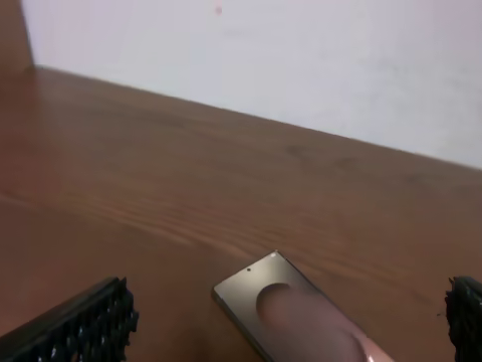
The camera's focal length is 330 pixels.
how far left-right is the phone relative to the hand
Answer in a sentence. The side-to-side move that centers the gripper on the phone is 0.3 cm to the right.
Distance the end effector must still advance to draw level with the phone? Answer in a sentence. Looking down the gripper's axis, the fingertips are behind the phone by 11.5 cm.
